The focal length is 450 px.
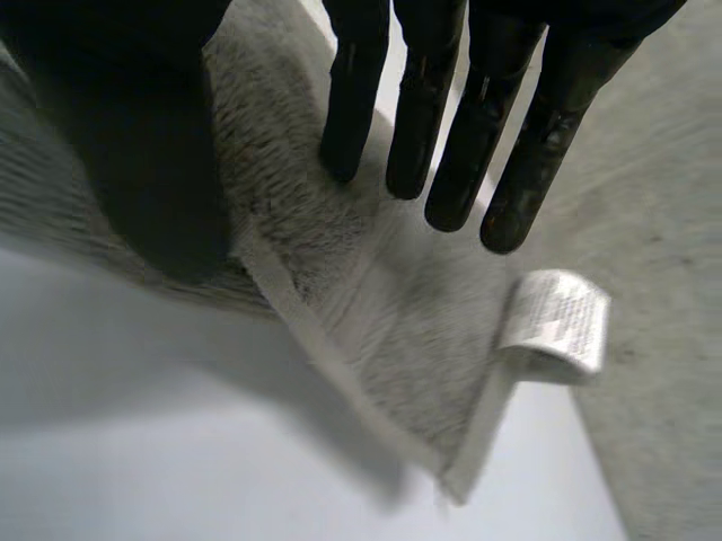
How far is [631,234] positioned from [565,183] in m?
0.11

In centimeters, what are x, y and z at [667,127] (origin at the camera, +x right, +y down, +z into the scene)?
(36.9, -16.6, 52.4)

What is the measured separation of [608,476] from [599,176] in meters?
0.36

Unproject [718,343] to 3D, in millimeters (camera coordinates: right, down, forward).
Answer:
(381, 81, 464)

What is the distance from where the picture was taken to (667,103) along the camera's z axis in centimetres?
52.8

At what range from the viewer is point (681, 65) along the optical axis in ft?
1.72

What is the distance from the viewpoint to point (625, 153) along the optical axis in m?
0.55

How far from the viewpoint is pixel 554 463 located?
1.370 ft

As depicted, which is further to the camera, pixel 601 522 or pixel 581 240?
pixel 581 240

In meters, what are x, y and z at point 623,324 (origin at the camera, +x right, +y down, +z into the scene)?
(0.313, 0.067, 0.519)

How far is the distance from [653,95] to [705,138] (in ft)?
0.27

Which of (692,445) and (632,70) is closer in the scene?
(692,445)

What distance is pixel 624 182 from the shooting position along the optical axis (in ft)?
1.78

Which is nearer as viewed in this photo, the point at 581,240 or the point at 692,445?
the point at 692,445

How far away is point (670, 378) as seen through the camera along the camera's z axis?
484 mm

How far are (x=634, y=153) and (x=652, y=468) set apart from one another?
14.37 inches

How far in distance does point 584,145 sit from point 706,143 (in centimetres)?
12.8

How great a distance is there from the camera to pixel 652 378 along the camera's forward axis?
494 mm

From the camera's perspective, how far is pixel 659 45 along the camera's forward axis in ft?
1.78

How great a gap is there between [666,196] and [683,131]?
7.9cm

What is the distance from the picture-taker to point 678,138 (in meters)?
0.52
